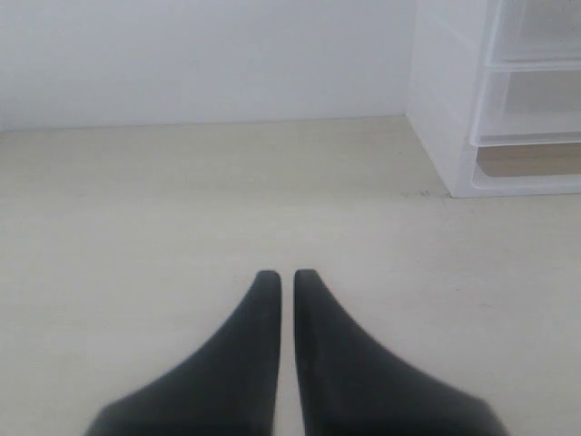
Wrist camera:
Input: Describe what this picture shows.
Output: Two dark gripper fingers reach over a bare, pale surface with a light wall behind it and a whitish, see-through drawer unit at the upper right.
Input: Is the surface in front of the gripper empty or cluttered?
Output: It is empty, with nothing lying on it.
Input: I need the actual distance from the table seen at (182, 201) to the surface at (446, 120), not the on-screen one.
Output: 30.8 cm
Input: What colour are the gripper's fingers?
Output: Black or dark grey
Input: Say the depth of the surface at (103, 232).
Output: 46.0 cm
